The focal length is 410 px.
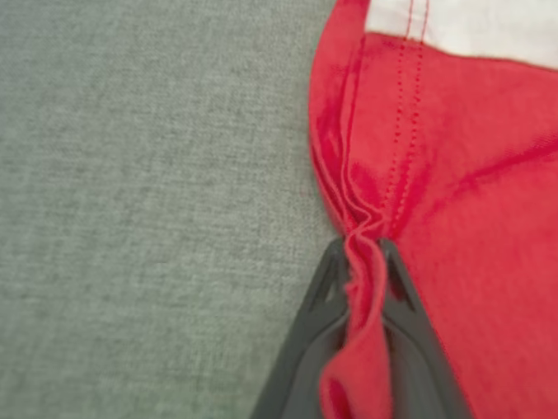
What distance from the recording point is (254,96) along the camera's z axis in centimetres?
12.0

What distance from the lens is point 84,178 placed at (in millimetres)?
112

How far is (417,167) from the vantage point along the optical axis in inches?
3.87

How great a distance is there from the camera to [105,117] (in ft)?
0.400

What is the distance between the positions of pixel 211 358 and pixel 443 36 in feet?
0.344

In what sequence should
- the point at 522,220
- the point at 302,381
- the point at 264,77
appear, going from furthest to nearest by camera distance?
the point at 264,77 > the point at 522,220 > the point at 302,381

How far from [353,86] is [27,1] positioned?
0.401ft

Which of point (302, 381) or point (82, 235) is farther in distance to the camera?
point (82, 235)

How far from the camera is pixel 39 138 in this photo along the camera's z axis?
0.121 meters

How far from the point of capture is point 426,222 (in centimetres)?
9.3

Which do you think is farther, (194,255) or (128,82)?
(128,82)

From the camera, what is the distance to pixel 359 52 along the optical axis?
4.50 inches

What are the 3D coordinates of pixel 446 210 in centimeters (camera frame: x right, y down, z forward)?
(4.1, 0.0, 9.3)

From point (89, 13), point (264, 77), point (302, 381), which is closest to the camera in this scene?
point (302, 381)

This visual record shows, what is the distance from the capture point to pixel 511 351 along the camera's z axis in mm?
76

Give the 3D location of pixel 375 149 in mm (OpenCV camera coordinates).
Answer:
(24, -15, 100)

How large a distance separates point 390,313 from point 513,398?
3.1 centimetres

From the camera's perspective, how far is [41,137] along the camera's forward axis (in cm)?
12.1

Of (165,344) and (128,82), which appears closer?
(165,344)

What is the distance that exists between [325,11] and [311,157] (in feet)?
0.201

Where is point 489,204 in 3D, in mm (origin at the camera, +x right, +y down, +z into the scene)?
(51, -2, 92)

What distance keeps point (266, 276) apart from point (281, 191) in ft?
0.075

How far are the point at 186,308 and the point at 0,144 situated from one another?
74 millimetres
